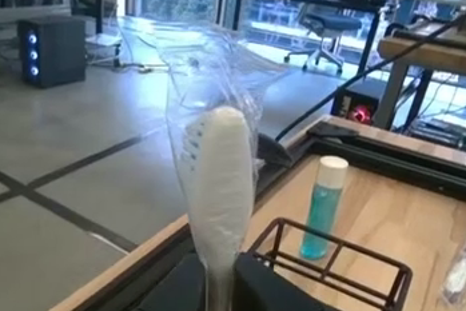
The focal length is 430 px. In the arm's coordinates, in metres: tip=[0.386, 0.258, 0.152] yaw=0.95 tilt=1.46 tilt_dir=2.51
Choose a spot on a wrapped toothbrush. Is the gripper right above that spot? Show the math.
Wrapped toothbrush: at (216, 199)
Going straight down, the gripper lands at: (220, 264)
Offset right in the image ≈ -0.005 m
Offset up in the image ≈ -0.008 m, after correcting for the viewing angle (in raw pixels, the point is above the landing spot)
Image right, in the arm's axes = (cos(yaw), sin(yaw)) = (cos(0.95), sin(0.95)) = (0.582, 0.813)
Image up, in the arm's axes = (-sin(yaw), cos(yaw)) = (-0.813, 0.582)
Move = offset right · image right + offset up · image up = -0.005 · (0.582, 0.813) + (-0.008) · (-0.813, 0.582) = (0.004, -0.009) m
Goal = tip + move = (0.386, 0.258) + (0.004, -0.009) = (0.390, 0.249) m
Distance to move = √(0.004² + (-0.009)²) = 0.010 m
Lined up (within 0.02 m)? 0.010 < 0.02, so yes
